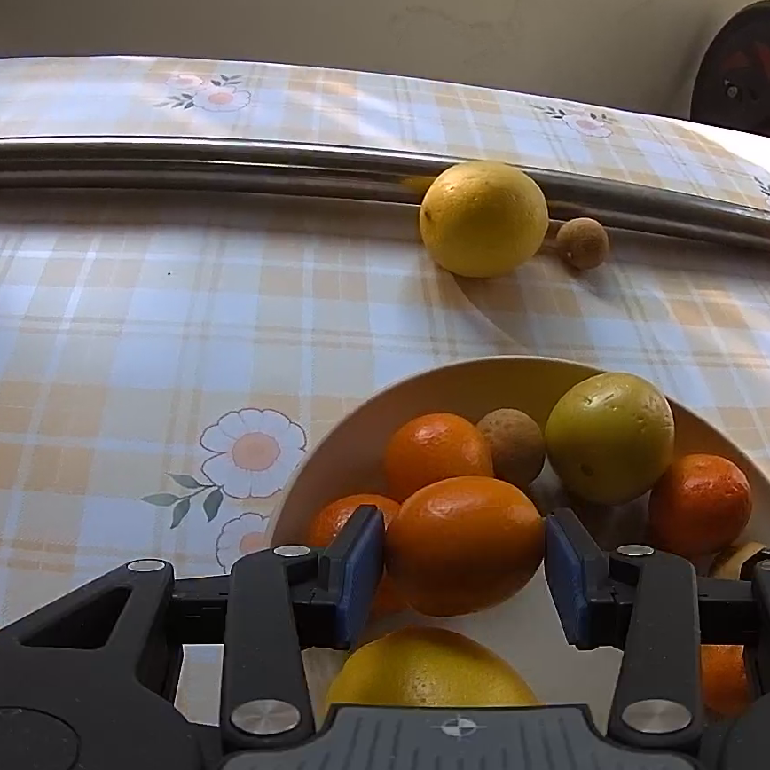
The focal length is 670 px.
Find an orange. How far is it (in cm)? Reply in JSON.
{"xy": [465, 546], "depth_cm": 13.4}
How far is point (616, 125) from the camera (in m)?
0.500
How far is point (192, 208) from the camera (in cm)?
31.2
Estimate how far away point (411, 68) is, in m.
1.403
